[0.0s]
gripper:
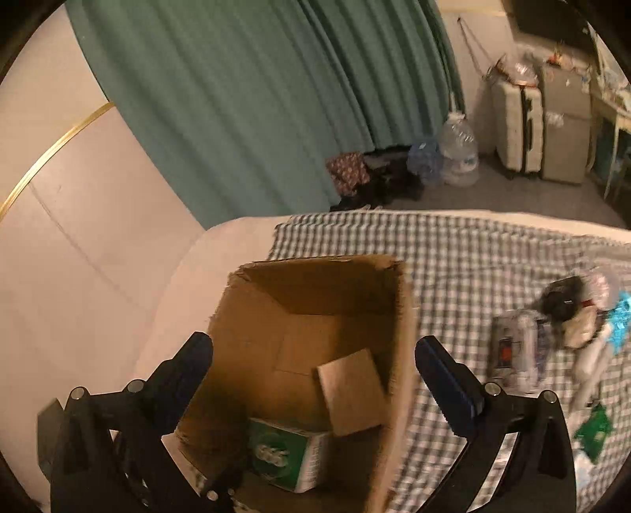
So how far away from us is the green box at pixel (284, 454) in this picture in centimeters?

20 cm

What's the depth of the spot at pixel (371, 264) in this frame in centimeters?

24 cm

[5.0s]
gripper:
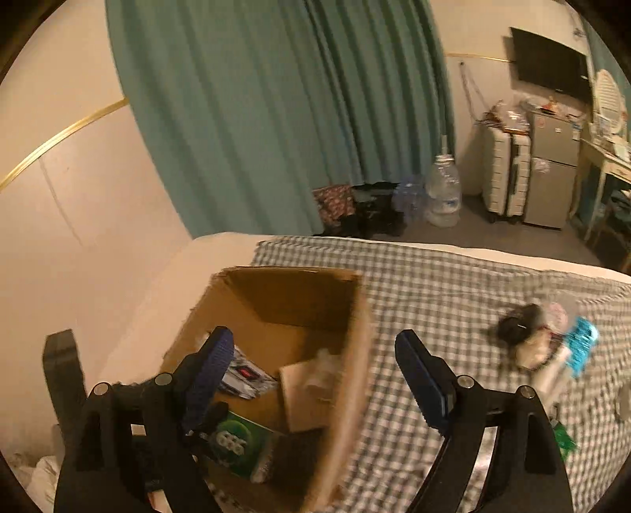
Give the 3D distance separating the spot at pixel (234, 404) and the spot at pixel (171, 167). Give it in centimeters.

77 cm

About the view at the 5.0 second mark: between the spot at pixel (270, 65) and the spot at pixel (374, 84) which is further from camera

the spot at pixel (374, 84)

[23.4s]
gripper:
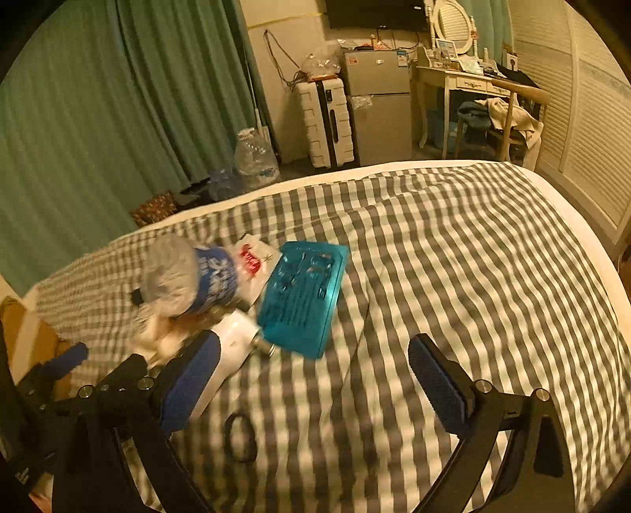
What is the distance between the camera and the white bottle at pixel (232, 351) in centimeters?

16 cm

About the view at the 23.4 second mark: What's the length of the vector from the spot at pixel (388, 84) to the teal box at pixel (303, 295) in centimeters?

146 cm

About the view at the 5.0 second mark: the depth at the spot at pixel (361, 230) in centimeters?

151 cm

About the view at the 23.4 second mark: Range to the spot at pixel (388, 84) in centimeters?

108 cm

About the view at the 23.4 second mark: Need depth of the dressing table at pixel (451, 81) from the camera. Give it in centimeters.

98 cm

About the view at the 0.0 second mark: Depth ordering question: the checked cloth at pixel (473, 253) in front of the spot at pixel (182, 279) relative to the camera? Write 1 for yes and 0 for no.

1

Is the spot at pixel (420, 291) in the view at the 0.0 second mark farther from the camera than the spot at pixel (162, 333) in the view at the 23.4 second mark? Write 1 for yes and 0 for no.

1

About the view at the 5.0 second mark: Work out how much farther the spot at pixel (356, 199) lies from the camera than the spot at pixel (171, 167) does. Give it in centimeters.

109 cm

